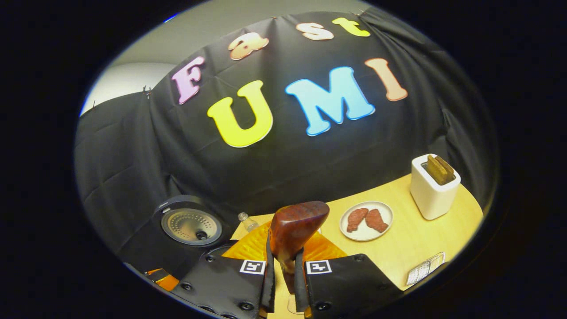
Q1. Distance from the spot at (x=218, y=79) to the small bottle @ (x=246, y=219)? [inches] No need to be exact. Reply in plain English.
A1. The spot at (x=218, y=79) lies at a distance from the small bottle @ (x=246, y=219) of about 32 inches.

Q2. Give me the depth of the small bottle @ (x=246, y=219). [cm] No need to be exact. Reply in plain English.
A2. The small bottle @ (x=246, y=219) lies at roughly 51 centimetres from the camera.

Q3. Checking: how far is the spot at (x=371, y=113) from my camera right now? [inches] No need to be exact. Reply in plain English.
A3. The spot at (x=371, y=113) has a depth from the camera of 23 inches.

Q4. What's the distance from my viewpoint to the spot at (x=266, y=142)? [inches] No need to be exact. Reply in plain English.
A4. The depth of the spot at (x=266, y=142) is 26 inches.

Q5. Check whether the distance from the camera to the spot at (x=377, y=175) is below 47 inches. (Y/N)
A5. Y.

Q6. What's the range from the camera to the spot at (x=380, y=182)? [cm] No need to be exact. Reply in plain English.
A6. The camera sees the spot at (x=380, y=182) at a depth of 67 centimetres.

